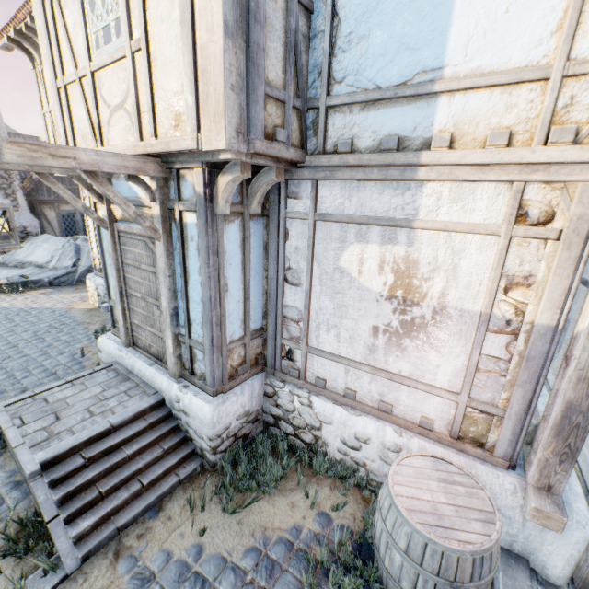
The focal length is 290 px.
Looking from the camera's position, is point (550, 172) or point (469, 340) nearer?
point (550, 172)

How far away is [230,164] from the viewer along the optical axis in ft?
9.91

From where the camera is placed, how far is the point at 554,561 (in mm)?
2922

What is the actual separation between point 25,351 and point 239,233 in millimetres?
6654

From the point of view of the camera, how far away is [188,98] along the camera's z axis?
8.96ft

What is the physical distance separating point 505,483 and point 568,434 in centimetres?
85

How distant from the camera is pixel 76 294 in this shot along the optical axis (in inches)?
416

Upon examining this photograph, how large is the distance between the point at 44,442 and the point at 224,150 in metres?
3.91

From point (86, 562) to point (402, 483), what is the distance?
327cm

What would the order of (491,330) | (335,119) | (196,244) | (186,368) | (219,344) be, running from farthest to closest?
(186,368), (219,344), (196,244), (335,119), (491,330)

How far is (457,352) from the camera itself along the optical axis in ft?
10.2

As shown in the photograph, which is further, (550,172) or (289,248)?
(289,248)

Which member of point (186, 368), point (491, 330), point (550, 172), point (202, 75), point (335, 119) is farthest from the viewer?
point (186, 368)

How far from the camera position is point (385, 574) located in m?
2.71

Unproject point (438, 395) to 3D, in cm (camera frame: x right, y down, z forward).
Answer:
(162, 113, 331)

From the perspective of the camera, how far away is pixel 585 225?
235cm

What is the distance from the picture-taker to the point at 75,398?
4234 millimetres

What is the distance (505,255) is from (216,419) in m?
3.71

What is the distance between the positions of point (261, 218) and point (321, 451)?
337 centimetres

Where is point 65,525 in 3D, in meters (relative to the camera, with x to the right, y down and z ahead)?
(-2.39, 2.42, 3.08)

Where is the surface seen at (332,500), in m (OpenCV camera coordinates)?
(0.48, 2.60, 3.73)

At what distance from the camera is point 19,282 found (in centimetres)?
1081

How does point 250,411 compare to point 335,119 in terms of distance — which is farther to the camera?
point 250,411
